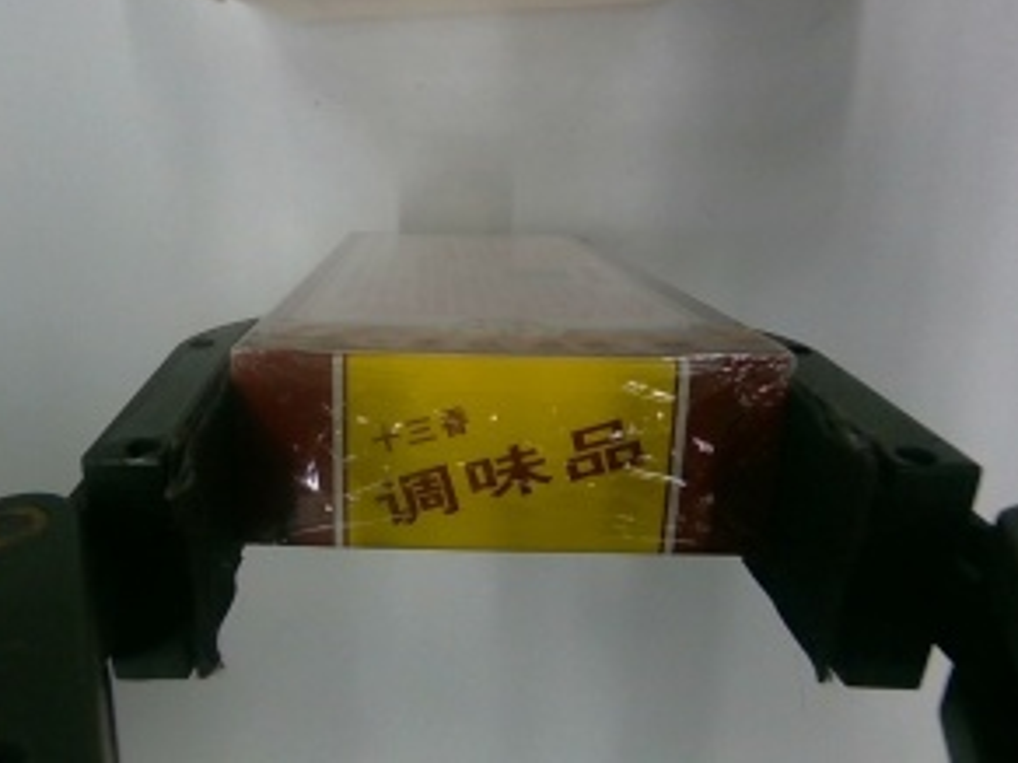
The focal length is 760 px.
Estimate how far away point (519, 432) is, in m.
0.07
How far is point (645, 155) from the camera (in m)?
0.22
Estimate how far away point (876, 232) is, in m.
0.22
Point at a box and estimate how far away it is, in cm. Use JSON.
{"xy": [509, 404], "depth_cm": 7.0}
